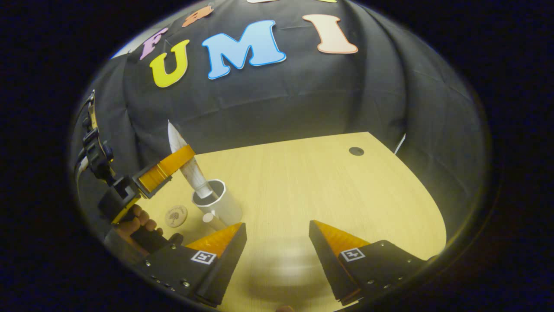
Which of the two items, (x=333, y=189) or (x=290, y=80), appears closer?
(x=333, y=189)

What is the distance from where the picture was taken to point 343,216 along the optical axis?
0.24 m

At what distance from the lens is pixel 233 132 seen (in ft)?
2.02

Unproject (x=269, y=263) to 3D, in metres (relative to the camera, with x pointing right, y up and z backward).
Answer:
(-0.015, -0.207, -0.181)

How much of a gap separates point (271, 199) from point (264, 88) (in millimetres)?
467

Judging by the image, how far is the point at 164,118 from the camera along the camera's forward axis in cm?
58.4

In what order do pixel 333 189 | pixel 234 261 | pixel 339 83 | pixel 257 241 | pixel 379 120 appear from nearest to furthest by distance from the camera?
pixel 234 261 < pixel 257 241 < pixel 333 189 < pixel 339 83 < pixel 379 120

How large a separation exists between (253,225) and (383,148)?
0.50 meters

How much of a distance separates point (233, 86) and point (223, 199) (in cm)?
51.5

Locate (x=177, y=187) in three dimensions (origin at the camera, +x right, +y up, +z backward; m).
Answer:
(-0.367, -0.117, -0.406)

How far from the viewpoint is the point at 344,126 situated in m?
0.54

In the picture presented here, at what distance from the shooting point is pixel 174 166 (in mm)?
148

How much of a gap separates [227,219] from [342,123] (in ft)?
1.88

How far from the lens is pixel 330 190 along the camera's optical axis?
0.31 metres

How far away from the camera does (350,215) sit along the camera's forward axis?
23.6cm

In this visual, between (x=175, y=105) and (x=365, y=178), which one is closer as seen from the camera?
(x=365, y=178)

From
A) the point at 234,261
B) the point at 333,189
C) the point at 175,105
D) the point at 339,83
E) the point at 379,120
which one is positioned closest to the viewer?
the point at 234,261

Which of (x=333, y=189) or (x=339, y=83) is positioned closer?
(x=333, y=189)

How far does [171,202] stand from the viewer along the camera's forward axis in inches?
13.50

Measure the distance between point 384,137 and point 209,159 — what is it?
0.82 metres

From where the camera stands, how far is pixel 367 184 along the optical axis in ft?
0.96

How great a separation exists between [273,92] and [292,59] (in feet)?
0.59

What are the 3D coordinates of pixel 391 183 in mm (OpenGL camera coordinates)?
(298, -71, -268)
